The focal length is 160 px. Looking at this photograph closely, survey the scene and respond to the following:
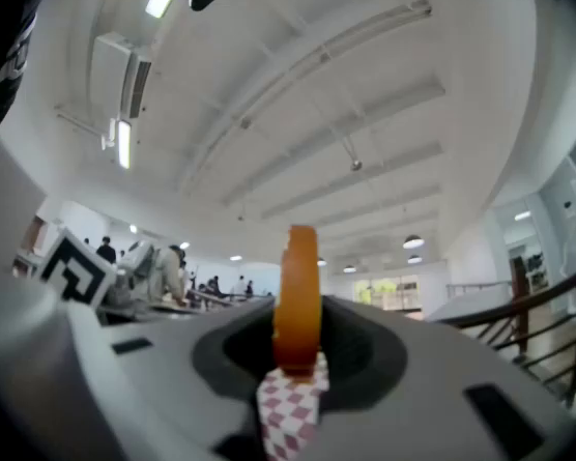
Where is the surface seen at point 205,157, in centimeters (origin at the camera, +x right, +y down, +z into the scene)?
(-151.7, -129.8, 251.0)

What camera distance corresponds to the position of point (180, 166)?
287.3 centimetres

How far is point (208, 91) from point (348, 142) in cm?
221.4

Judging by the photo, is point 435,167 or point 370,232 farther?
point 370,232

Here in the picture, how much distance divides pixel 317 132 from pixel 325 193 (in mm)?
1662

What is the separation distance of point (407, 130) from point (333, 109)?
4.428ft

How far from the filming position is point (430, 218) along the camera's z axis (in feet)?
12.285

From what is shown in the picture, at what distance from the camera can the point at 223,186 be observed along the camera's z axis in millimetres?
3690

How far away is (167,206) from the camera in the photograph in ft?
12.418

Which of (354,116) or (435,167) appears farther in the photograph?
(435,167)

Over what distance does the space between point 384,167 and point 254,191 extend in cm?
309.6

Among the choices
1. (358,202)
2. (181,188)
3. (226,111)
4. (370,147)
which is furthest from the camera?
(358,202)

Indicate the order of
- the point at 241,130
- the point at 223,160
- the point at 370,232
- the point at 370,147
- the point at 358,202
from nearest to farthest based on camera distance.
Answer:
1. the point at 241,130
2. the point at 370,147
3. the point at 223,160
4. the point at 358,202
5. the point at 370,232

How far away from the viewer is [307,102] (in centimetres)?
175.9

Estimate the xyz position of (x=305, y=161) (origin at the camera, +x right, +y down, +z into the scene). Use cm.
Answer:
(30.9, -129.4, 272.0)

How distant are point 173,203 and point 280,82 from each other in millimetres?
4088

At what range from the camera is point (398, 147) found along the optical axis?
224.9 centimetres

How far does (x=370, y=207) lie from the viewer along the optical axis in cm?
408.4

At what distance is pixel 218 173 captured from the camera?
3.205 meters

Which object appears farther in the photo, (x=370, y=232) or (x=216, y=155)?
(x=370, y=232)

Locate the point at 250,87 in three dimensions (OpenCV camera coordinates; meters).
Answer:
(-0.490, -1.713, 1.443)

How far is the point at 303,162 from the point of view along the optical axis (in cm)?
276.1

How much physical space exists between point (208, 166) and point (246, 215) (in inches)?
93.56
